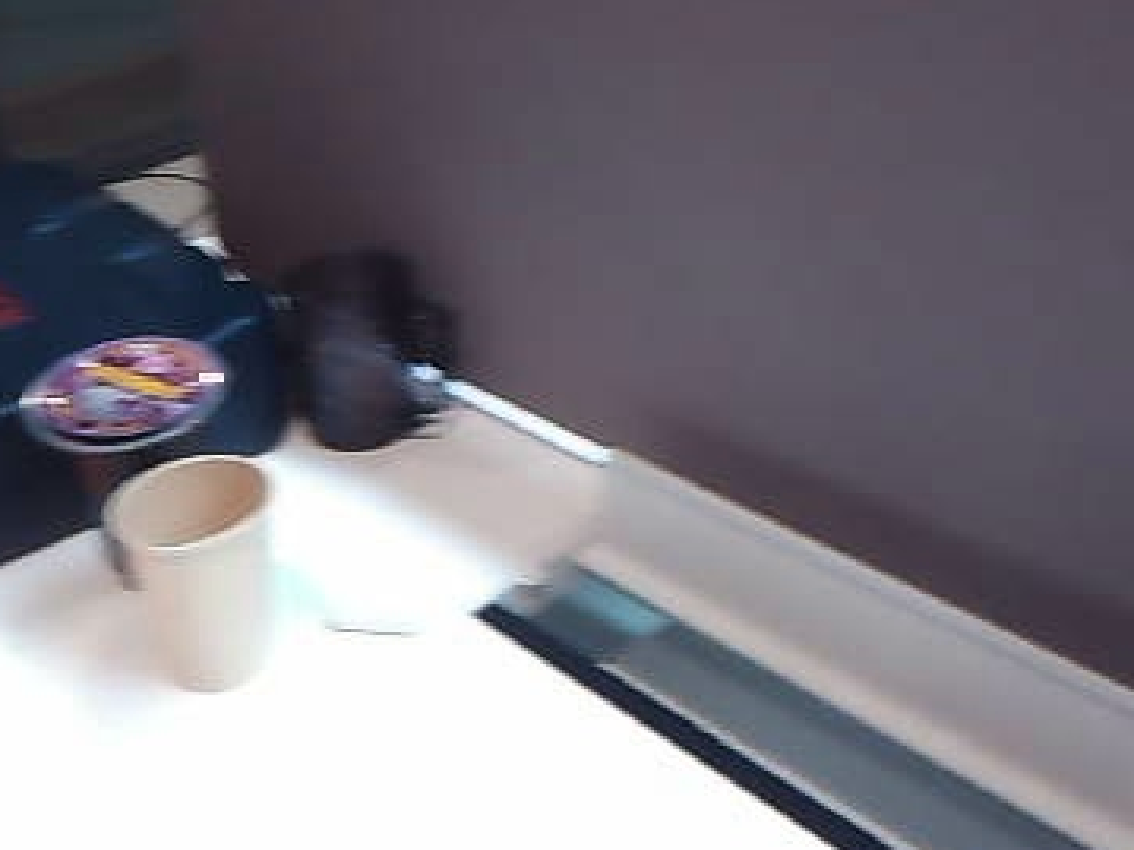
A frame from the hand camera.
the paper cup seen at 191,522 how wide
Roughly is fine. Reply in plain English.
The estimated width of the paper cup seen at 191,522 is 6 cm.
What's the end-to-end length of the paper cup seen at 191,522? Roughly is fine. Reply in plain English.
Measured along its longest side, the paper cup seen at 191,522 is about 11 cm.
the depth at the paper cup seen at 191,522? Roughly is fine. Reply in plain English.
The paper cup seen at 191,522 appears at a camera distance of 69 cm.
